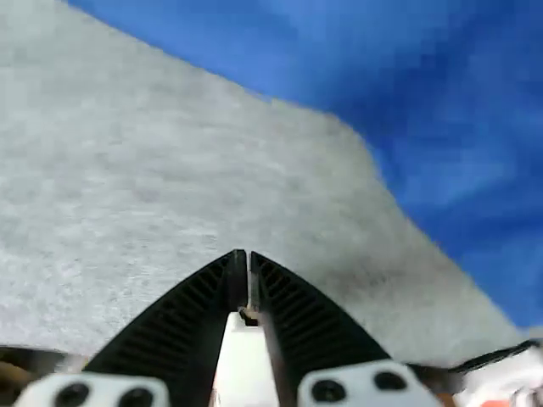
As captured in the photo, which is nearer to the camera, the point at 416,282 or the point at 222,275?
the point at 222,275

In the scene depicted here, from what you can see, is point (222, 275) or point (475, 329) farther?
point (475, 329)

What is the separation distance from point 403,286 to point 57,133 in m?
0.207

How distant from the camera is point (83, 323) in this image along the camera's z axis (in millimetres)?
265

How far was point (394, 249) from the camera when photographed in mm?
220

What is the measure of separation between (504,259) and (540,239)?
21 mm

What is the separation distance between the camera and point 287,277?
0.116 m

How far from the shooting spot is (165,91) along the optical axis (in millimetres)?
159

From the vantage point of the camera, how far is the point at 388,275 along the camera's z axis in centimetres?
23.2

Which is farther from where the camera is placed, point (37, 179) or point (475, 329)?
point (475, 329)

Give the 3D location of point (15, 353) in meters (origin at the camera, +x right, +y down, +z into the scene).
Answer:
(-0.186, 0.116, 0.291)

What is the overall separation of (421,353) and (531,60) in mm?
219

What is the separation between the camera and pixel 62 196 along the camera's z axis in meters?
0.194

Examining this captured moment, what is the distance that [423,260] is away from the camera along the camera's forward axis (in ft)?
0.740

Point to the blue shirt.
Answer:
(441, 111)

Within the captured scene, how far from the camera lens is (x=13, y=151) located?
177 millimetres

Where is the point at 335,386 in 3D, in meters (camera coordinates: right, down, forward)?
(0.014, 0.036, 0.074)

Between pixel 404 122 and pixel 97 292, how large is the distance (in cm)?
20.4
